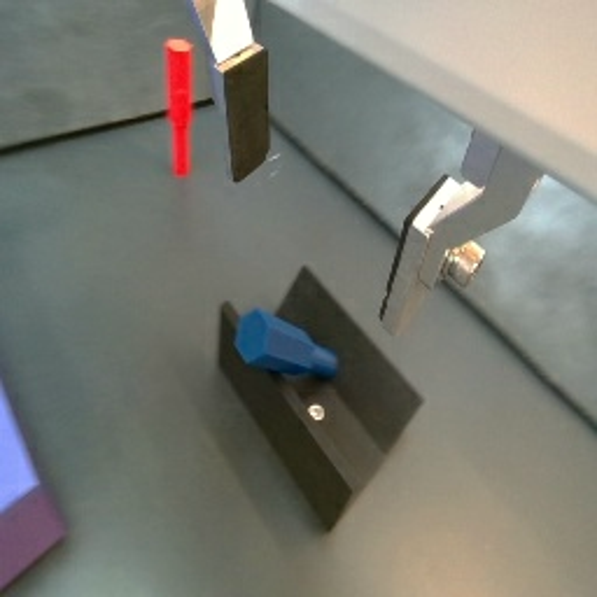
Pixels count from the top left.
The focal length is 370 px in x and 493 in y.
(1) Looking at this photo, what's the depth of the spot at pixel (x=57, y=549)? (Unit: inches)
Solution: 7.6 inches
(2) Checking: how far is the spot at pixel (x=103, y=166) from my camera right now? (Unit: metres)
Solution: 0.377 metres
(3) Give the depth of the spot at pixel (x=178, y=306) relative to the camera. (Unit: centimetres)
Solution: 29.8 centimetres
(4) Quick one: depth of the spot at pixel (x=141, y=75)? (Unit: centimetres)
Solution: 42.9 centimetres
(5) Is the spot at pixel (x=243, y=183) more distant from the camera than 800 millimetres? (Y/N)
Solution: N
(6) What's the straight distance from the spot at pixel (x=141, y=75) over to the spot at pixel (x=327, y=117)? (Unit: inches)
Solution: 8.9 inches
